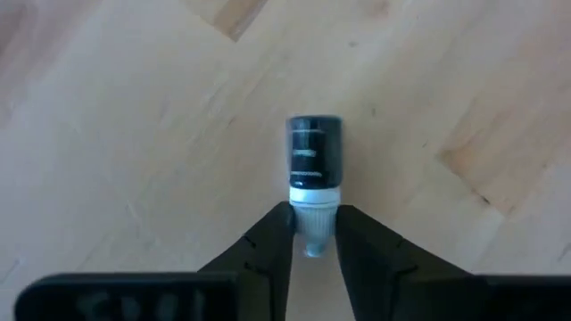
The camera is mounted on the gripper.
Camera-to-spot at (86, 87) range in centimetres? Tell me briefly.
9 cm from the camera.
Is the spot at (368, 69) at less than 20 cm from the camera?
Yes.
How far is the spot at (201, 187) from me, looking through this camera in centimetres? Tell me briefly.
Somewhere near 9 cm.
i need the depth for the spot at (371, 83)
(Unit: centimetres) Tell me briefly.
I'd estimate 10 cm.
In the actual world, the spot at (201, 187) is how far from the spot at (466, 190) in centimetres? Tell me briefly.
The distance is about 10 cm.
